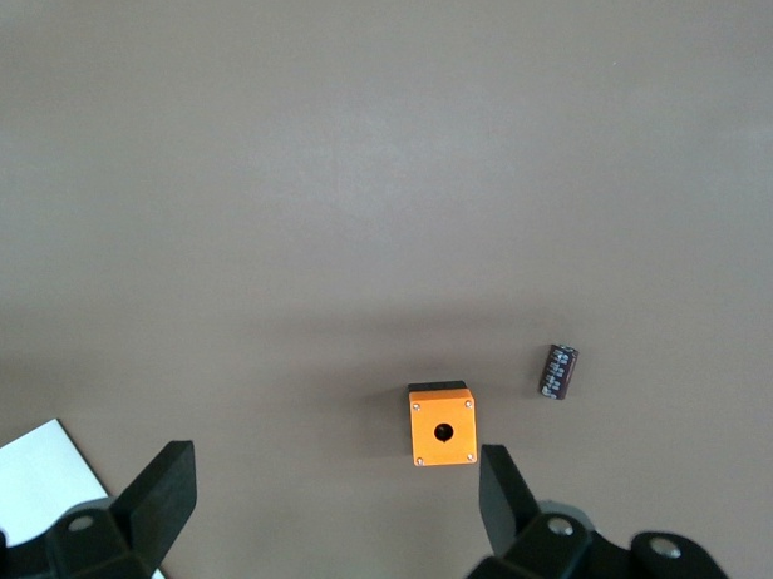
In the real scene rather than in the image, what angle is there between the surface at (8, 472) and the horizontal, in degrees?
approx. 84°
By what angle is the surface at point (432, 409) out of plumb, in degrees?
approx. 84°
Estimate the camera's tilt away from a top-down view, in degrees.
approx. 8°
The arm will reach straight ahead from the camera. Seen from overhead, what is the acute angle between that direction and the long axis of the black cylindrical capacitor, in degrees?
approx. 17°
